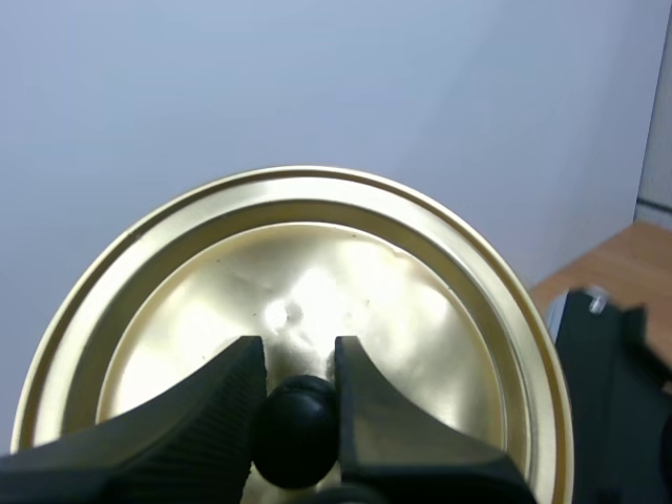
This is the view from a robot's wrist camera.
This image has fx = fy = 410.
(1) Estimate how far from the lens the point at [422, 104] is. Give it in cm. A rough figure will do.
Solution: approx. 41 cm
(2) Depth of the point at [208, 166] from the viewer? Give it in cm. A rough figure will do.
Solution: approx. 33 cm
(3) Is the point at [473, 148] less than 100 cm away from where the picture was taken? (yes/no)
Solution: yes
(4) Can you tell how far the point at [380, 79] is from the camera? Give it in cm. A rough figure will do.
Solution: approx. 38 cm
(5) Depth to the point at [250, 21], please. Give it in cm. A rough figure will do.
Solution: approx. 30 cm
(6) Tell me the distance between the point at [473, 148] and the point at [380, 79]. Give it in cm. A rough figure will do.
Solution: approx. 15 cm
